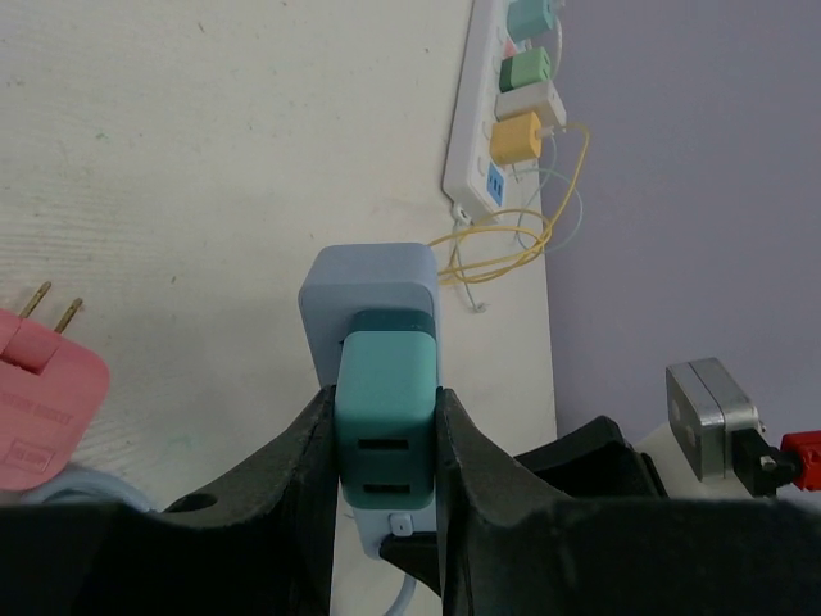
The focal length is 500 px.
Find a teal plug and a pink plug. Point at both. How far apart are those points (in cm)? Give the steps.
Teal plug: at (386, 384), depth ≈ 12.6 cm
Pink plug: at (55, 381), depth ≈ 18.8 cm
Difference in the image plane ≈ 13.0 cm
Depth difference = 18.8 - 12.6 = 6.2 cm
Total distance = √(difference in the image plane² + depth difference²) = √(13.0² + 6.2²) = 14.4 cm
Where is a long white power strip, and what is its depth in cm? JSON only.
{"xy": [475, 182], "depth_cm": 45.8}
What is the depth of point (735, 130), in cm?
62.3
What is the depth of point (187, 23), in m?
0.258
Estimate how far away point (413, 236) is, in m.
0.427
